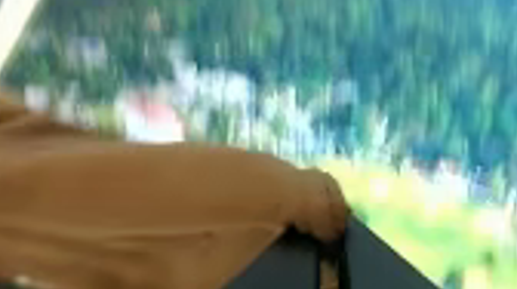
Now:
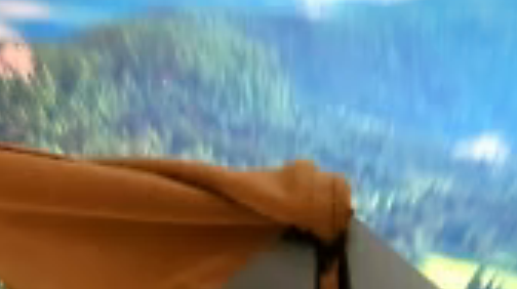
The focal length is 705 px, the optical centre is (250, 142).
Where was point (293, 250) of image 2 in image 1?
on the gripper
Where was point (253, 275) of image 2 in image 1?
on the gripper
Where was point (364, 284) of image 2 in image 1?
on the gripper
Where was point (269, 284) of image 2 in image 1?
on the gripper
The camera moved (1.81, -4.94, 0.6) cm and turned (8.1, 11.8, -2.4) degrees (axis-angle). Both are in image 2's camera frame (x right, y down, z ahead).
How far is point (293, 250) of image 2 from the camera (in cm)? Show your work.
In image 1: it moves with the camera, so can't triangulate
Depth by eye ≈ 13.8 cm
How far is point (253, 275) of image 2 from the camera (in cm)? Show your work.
In image 1: it moves with the camera, so can't triangulate
Depth by eye ≈ 12.7 cm
